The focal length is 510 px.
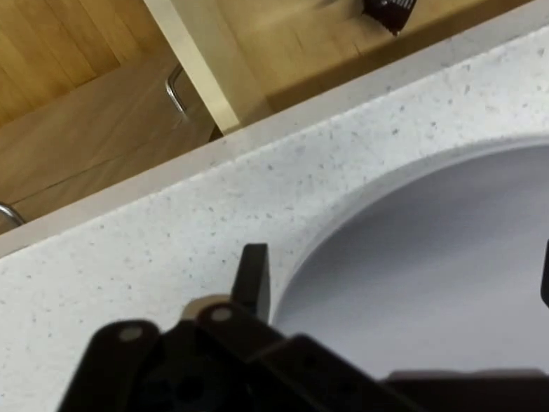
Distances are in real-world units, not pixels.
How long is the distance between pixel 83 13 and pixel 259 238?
1017 millimetres

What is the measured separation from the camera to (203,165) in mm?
250

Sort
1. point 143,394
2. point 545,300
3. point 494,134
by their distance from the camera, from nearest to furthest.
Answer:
point 143,394, point 545,300, point 494,134

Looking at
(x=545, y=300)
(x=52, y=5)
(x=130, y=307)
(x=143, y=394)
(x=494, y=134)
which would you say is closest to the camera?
(x=143, y=394)

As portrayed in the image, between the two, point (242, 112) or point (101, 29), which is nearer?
point (242, 112)

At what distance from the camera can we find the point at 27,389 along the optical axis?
1.048 ft

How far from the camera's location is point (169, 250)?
0.26 meters

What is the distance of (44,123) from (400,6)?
0.67 m

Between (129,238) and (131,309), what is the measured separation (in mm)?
46

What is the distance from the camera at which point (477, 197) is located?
23.4 centimetres

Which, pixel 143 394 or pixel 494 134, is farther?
pixel 494 134

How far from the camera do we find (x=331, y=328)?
0.27 meters

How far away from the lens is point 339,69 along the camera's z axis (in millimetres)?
369

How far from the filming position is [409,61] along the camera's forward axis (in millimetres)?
237

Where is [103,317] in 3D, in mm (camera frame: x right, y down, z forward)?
(-92, 61, 287)

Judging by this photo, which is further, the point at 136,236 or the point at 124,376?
the point at 136,236

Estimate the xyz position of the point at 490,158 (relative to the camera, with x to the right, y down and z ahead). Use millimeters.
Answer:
(96, -21, 223)

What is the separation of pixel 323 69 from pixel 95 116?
42.1cm

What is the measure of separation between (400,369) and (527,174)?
13.3 cm

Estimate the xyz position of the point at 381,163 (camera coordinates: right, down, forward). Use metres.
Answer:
(0.049, -0.019, 0.232)

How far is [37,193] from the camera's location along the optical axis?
496 mm

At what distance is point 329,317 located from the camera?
27.0cm

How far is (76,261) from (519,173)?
0.719 ft
